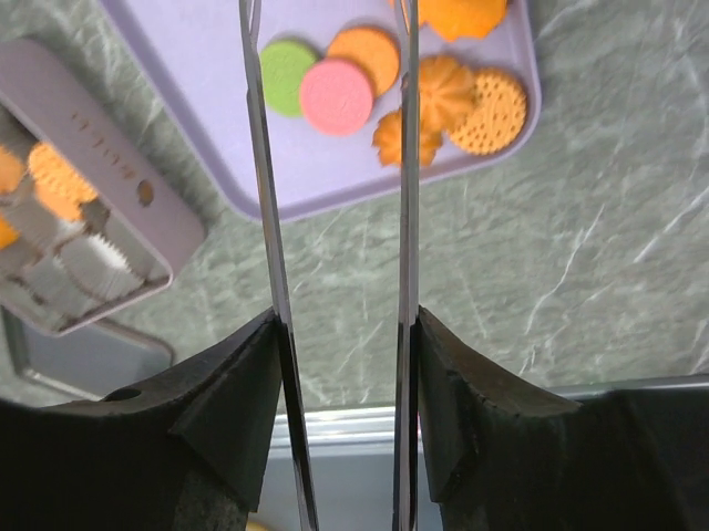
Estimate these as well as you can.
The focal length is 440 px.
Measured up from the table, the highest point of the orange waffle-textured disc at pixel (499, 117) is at 16 mm.
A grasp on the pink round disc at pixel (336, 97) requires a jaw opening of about 43 mm.
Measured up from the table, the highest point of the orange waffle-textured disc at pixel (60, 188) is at 47 mm.
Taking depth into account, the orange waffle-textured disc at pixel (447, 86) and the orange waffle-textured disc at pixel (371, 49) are 47 mm apart.
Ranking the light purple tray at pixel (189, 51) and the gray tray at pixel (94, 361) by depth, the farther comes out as the gray tray.
